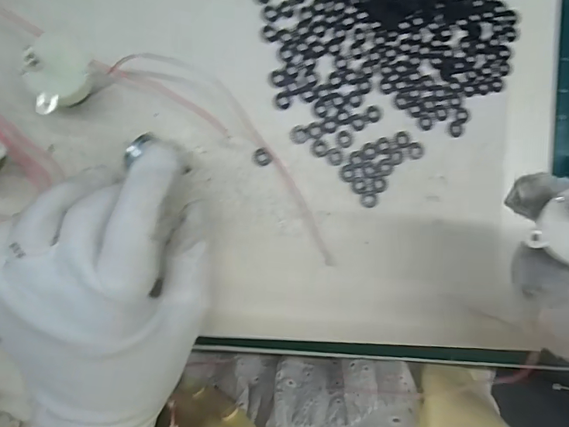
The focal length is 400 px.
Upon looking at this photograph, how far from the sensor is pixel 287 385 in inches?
11.54

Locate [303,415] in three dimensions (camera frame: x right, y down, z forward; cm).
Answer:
(1.2, 12.8, 25.5)

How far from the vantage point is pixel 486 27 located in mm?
266

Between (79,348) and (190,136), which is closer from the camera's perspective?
(79,348)

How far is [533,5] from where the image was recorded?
271 mm

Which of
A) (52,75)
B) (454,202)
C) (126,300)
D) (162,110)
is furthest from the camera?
(454,202)

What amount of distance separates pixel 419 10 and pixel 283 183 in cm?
14.3

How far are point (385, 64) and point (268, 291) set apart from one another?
15.9 centimetres

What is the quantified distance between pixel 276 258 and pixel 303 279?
0.066 ft

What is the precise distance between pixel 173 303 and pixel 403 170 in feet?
0.522

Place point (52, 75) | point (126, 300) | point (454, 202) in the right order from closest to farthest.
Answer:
point (126, 300) → point (52, 75) → point (454, 202)

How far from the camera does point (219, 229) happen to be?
23.1cm

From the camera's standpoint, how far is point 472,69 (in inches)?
10.42

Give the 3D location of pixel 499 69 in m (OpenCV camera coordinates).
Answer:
(0.143, -0.095, 0.268)

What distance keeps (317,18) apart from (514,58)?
136mm

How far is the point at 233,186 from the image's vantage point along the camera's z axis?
0.236 metres

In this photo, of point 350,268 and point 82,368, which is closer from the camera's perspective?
point 82,368

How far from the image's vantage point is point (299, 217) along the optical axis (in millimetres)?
242

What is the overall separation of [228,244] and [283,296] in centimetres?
4.5

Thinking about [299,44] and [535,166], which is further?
[535,166]

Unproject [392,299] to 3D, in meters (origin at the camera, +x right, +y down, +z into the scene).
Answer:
(0.067, 0.053, 0.250)

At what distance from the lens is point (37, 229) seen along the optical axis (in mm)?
179

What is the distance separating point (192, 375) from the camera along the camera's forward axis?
0.353 metres
